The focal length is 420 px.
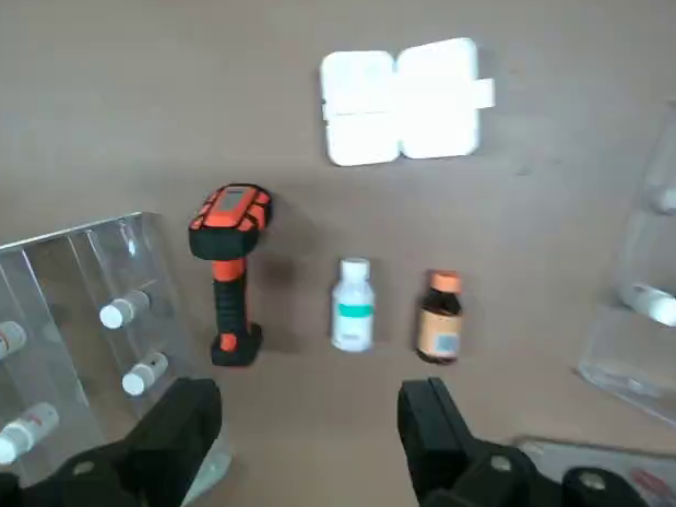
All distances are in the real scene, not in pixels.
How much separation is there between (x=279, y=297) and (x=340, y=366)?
114 mm

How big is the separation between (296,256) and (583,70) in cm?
35.9

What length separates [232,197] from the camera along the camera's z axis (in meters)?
0.452

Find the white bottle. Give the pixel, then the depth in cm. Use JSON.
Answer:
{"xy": [354, 318], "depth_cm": 46.2}

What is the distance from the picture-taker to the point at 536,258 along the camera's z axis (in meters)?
0.469

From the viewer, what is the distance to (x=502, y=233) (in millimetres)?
467

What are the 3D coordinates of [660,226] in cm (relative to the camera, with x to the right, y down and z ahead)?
(34.5, -2.9, 45.0)

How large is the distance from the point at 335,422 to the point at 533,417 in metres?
0.243

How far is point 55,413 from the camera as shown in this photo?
46.4 centimetres

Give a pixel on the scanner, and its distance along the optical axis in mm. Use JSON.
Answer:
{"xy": [230, 299], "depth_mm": 439}

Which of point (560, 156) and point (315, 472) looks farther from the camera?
point (315, 472)

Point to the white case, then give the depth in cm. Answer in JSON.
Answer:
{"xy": [401, 106], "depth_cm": 43.4}

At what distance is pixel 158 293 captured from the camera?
1.719 feet

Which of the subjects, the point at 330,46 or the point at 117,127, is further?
the point at 117,127

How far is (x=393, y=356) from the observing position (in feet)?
1.677

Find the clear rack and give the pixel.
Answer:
(72, 231)

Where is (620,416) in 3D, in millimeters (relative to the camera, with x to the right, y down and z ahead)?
(337, 195, 498)

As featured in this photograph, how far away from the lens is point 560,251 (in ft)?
1.526

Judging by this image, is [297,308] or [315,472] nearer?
[297,308]

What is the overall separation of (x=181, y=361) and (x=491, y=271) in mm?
399

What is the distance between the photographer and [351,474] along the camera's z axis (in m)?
0.552

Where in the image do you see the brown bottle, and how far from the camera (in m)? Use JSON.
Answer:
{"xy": [439, 327], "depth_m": 0.456}
